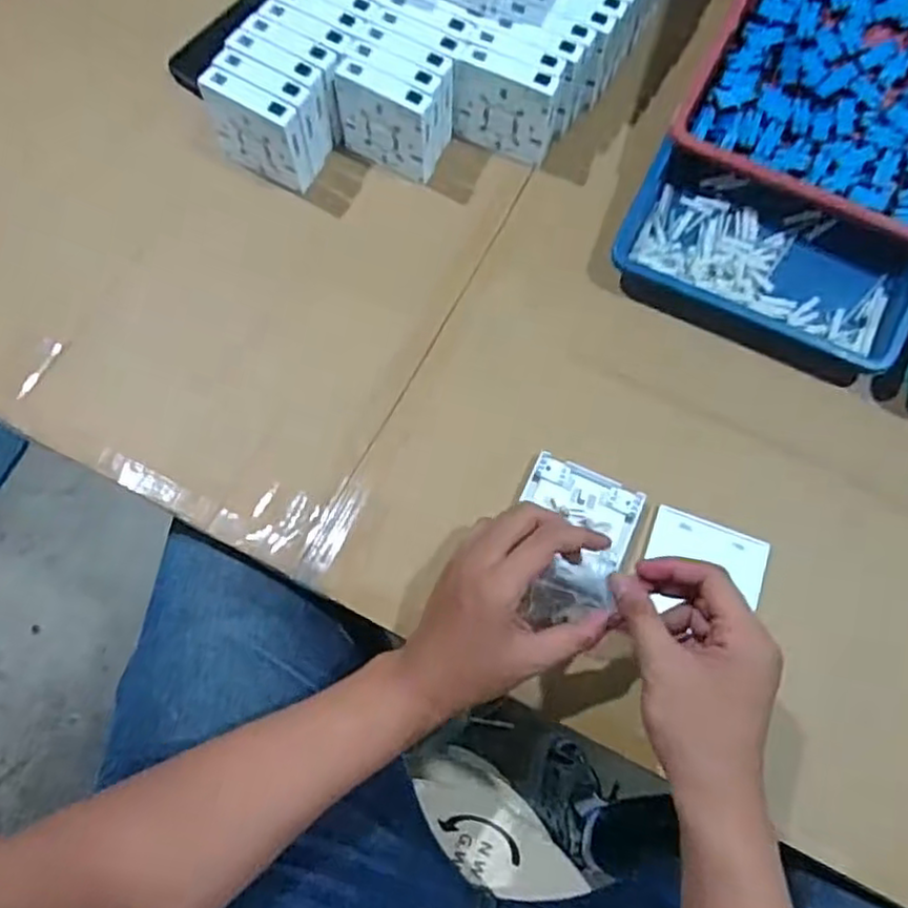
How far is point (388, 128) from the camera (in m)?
0.605
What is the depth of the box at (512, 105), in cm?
62.7
